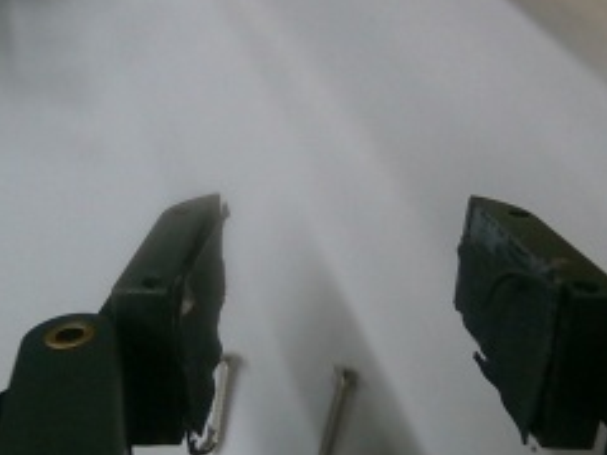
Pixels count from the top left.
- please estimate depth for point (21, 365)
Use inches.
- Approximately 2.5 inches.
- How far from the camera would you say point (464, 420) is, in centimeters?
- It's about 13.4 centimeters away.
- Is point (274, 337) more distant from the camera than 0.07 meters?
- yes
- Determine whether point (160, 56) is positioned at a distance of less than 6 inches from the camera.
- no
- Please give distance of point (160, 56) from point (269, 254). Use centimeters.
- roughly 10.7 centimeters
